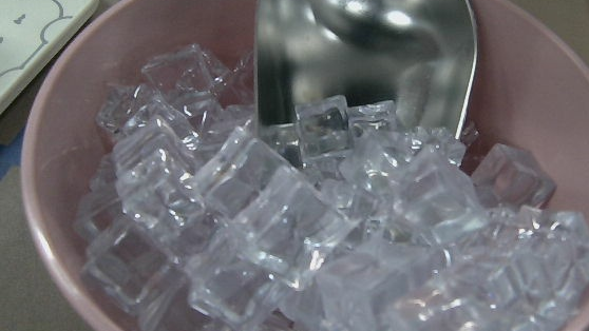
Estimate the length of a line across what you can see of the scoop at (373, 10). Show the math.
True size ≈ 9.5 cm
Edges: (258, 5), (473, 16)
Size in pixels = √((473 − 258)² + (16 − 5)²) = 215 px
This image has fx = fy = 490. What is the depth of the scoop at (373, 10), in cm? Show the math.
Depth = focal length × true size / size in pixels = 490 × 9.5 / 215 = 21.7 cm
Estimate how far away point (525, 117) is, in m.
0.22
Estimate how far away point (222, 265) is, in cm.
14.6
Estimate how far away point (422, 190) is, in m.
0.16
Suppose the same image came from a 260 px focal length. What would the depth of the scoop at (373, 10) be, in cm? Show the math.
Depth = focal length × true size / size in pixels = 260 × 9.5 / 215 = 11.5 cm
